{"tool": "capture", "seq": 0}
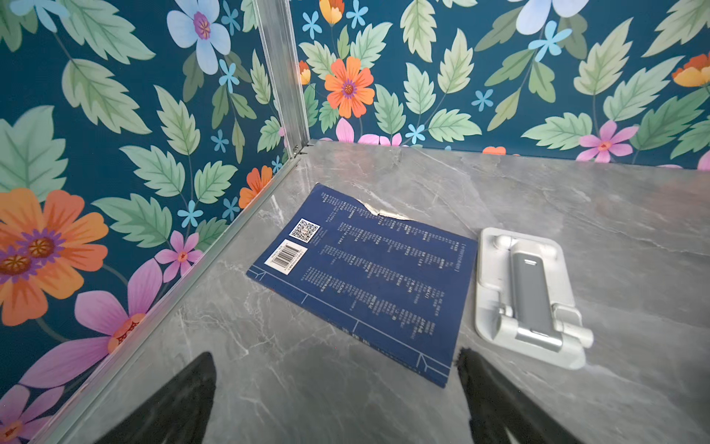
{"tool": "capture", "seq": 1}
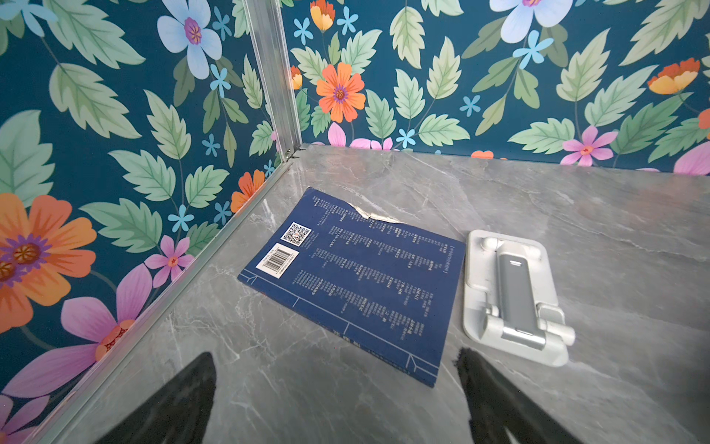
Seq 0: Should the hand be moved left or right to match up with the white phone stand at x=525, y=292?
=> I'm going with right.
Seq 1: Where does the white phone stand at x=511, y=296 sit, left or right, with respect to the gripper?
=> Right for the white phone stand at x=511, y=296.
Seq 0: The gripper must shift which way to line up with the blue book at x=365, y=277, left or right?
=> My answer: right.
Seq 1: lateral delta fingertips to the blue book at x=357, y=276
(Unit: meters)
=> Just about 0.017 m right.
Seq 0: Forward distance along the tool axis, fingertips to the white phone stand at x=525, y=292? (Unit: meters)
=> Around 0.078 m forward.
